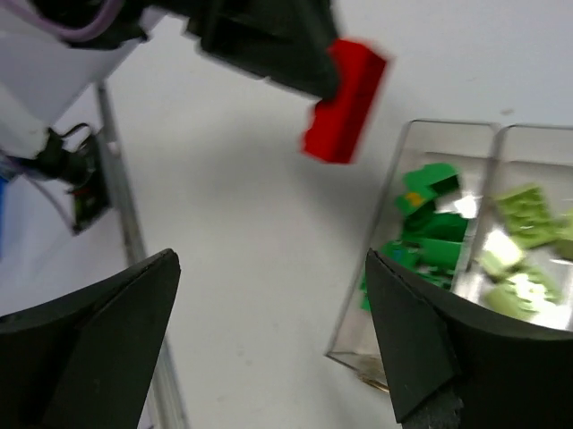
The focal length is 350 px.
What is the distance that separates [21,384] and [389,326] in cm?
9.9

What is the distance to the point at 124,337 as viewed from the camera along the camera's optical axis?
0.327ft

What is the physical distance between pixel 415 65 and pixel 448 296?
391 mm

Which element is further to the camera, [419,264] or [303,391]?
[303,391]

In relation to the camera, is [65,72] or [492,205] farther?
[65,72]

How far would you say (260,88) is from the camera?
0.540 metres

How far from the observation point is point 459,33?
0.396m

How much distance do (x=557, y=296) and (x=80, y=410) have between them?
0.310m

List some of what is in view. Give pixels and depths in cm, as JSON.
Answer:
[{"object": "red brick", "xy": [346, 100], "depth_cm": 18.3}, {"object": "dark green bricks", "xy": [430, 223], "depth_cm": 32.1}]

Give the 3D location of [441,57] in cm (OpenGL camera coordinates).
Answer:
(17.7, 18.6, -39.8)

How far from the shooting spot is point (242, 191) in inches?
19.28

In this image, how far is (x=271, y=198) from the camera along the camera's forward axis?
18.04 inches

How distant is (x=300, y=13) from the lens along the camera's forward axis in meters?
0.182

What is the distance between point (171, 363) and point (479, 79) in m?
0.496

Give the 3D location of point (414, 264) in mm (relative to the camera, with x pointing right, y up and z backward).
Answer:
(113, -39, -310)

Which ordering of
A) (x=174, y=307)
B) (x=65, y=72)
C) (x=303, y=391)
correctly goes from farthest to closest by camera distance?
(x=65, y=72), (x=174, y=307), (x=303, y=391)

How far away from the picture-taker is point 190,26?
0.665 ft

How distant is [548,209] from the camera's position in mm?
278
